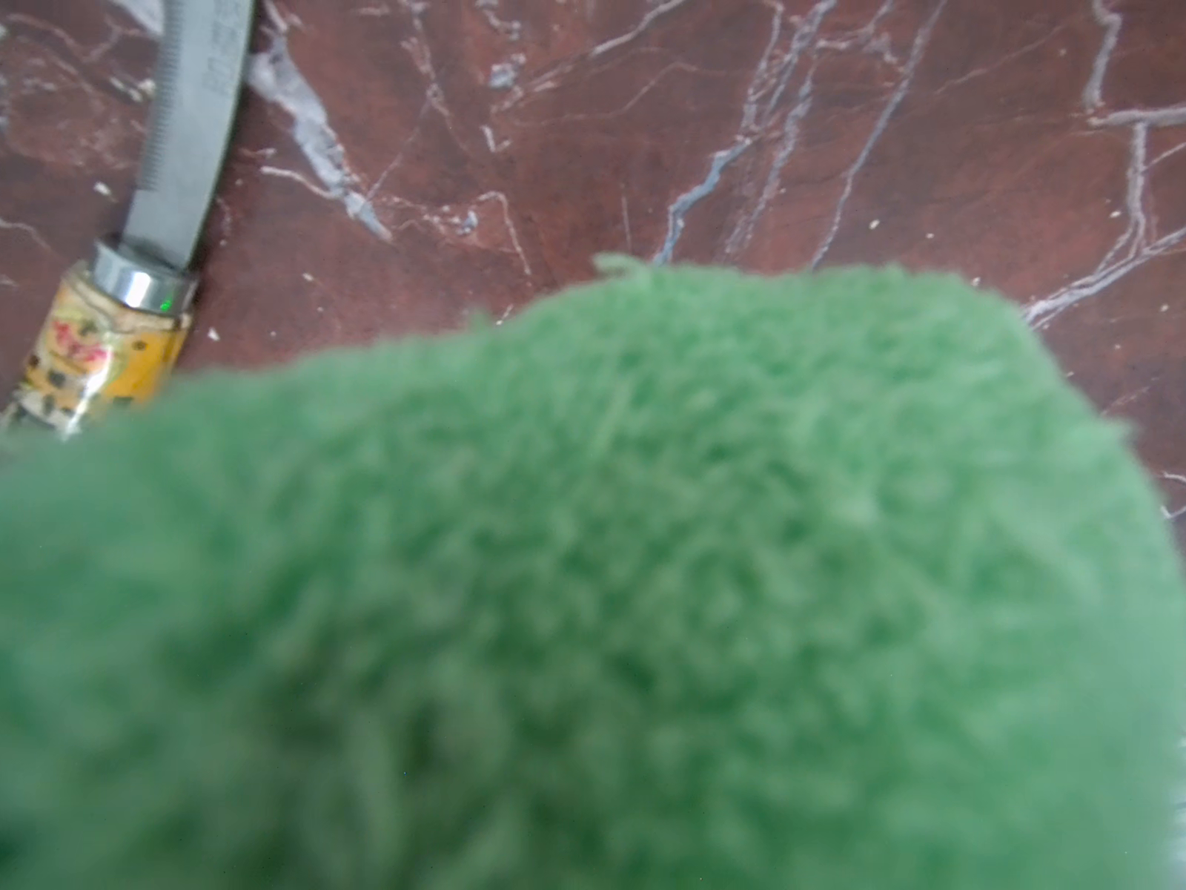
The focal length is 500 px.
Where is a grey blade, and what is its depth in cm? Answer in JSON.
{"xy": [180, 100], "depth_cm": 10.3}
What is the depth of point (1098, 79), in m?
0.121
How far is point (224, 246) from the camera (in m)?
0.119
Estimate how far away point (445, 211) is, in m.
0.120
